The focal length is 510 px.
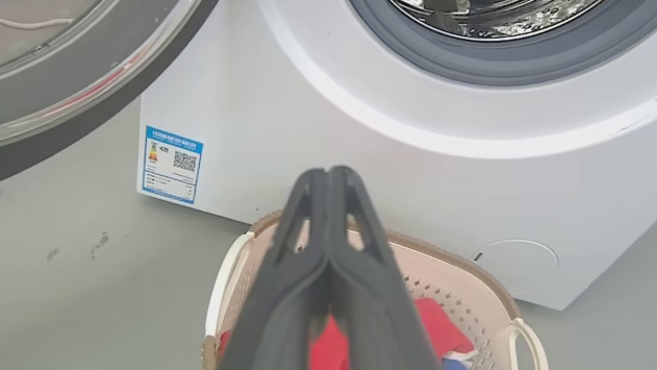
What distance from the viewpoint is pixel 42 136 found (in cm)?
29.7

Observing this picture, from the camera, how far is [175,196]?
666 millimetres

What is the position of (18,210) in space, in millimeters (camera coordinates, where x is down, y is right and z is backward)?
(30, -387, -649)

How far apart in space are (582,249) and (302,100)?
1.306ft

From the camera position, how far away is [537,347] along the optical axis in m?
0.482

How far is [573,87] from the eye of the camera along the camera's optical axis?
50.3cm

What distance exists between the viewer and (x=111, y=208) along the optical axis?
26.85 inches

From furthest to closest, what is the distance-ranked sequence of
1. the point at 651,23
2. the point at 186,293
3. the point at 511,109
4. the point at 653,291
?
the point at 653,291 → the point at 186,293 → the point at 511,109 → the point at 651,23

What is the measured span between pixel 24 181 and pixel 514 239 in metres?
0.632

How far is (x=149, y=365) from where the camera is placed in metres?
0.555

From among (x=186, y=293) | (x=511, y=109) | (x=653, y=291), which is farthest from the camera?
(x=653, y=291)

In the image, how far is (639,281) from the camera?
0.847 m

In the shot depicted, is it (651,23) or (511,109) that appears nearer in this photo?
(651,23)

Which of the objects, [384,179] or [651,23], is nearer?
[651,23]

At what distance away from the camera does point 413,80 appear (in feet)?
1.717

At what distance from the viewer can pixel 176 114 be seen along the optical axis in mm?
575

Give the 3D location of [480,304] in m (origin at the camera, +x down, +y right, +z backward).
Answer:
(0.131, 0.166, -0.563)

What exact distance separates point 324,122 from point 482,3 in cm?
44.7

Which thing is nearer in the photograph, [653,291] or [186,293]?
[186,293]

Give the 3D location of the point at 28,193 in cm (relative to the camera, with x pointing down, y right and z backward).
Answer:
(1.0, -38.7, -67.0)

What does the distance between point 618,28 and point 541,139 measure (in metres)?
0.136

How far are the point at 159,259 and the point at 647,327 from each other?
72.4cm

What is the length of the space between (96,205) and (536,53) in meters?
0.568
